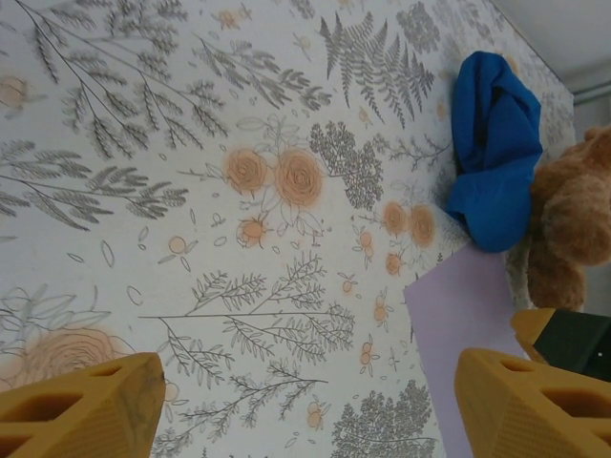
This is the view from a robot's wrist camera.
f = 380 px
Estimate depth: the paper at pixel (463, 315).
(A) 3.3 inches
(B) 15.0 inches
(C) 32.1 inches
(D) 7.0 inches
(B)
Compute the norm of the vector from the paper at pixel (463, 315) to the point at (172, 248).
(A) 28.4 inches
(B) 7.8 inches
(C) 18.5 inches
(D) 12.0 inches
(D)
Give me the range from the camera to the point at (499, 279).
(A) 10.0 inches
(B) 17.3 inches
(B)
